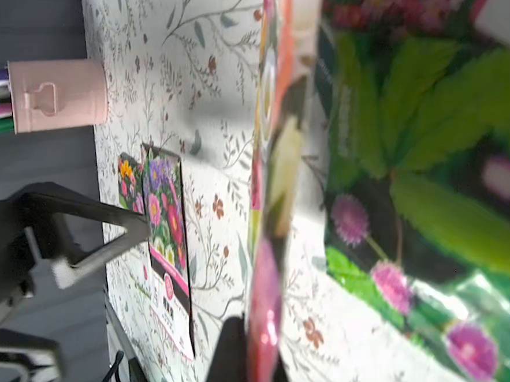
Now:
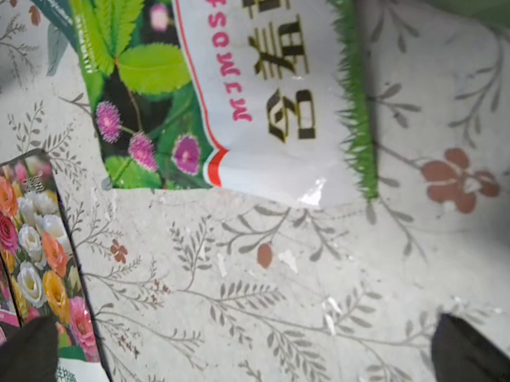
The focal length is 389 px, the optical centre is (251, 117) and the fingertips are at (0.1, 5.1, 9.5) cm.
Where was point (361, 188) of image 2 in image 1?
out of view
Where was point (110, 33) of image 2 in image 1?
[396, 139]
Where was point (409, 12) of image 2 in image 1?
out of view
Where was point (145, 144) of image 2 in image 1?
[400, 285]
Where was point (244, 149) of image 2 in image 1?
out of view
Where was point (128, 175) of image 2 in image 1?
[356, 285]
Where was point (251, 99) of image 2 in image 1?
out of view
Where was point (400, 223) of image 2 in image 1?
out of view
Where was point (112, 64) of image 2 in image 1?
[383, 172]
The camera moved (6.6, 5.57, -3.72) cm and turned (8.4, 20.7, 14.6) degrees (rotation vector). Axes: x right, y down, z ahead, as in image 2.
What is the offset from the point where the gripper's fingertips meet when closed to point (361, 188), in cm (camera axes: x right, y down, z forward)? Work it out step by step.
Match in image 1: out of view, so can't triangulate
Depth ≈ 12.8 cm
Right of the camera = (x - centre x) · depth / focal length = (361 - 251) · 12.8 / 389 = 3.6 cm
Down from the camera = (y - centre y) · depth / focal length = (188 - 117) · 12.8 / 389 = 2.3 cm
From the fingertips = (right, down, depth) - fingertips = (3.6, 2.3, 12.8) - (0.1, 5.1, 9.5) = (3.5, -2.8, 3.3) cm
Between the fingers? no
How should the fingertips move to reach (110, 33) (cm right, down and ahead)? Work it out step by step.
Match in image 1: (396, 139)
Lens distortion: small
With the camera's turn undone = (396, 139) rotated by (-8.4, -20.7, -14.6) degrees = (259, 175)
Disparity in x = 259 - 110 = 149 px
Pixels from centre = 259 - 251 = 8 px
Depth = (focal length · move right - pixels from centre · move ahead) / disparity = (389 · 6.6 - 8 · (-3.72)) / 149 = (2567.4 - (-29.76)) / 149 = 2597.16 / 149 = 17.4 cm
Right of the camera ≈ -6.3 cm
Down from the camera ≈ -3.5 cm
From the fingertips = (right, down, depth) - fingertips = (-6.3, -3.5, 17.4) - (0.1, 5.1, 9.5) = (-6.4, -8.6, 7.9) cm
Between the fingers? no
